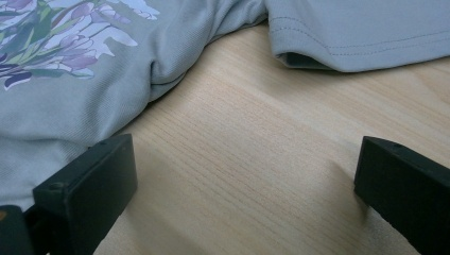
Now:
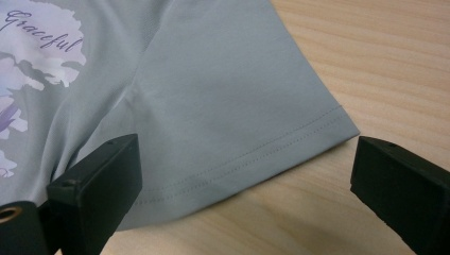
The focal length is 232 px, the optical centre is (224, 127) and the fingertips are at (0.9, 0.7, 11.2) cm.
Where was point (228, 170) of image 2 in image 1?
[389, 47]
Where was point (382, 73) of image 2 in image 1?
out of view
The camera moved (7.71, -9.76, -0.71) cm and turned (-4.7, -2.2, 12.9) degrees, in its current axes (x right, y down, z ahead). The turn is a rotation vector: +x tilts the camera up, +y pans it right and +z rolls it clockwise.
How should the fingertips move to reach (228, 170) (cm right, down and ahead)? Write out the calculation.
Match in image 1: (389, 47)
Lens distortion: small
Corrected for the turn = (389, 47) rotated by (4.7, 2.2, -12.9) degrees = (384, -16)
Shift in y = -16 - 170 = -186 px
Pixels from centre = -16 - 127 = -143 px
Depth = (focal length * move down - pixels from centre * move ahead) / shift = (232 * (-9.76) - (-143) * (-0.71)) / (-186) = (-2264.32 - 101.53) / (-186) = -2365.85 / (-186) = 12.7 cm
Right of the camera = (x - centre x) * depth / focal length = (228 - 224) * 12.7 / 232 = 0.2 cm
Down from the camera = (y - centre y) * depth / focal length = (170 - 127) * 12.7 / 232 = 2.4 cm
Offset = (right, down, depth) - fingertips = (0.2, 2.4, 12.7) - (0.9, 0.7, 11.2) = (-0.7, 1.7, 1.5) cm
If I closed now, would that point be between the fingertips? no
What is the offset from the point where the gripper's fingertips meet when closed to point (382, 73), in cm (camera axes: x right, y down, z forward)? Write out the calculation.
Match in image 1: out of view, so can't triangulate
Estimated depth ~ 13.9 cm
Right of the camera = (x - centre x) * depth / focal length = (382 - 224) * 13.9 / 232 = 9.5 cm
Down from the camera = (y - centre y) * depth / focal length = (73 - 127) * 13.9 / 232 = -3.2 cm
Offset = (right, down, depth) - fingertips = (9.5, -3.2, 13.9) - (0.9, 0.7, 11.2) = (8.6, -3.9, 2.7) cm
If I closed now, would that point be between the fingertips? no
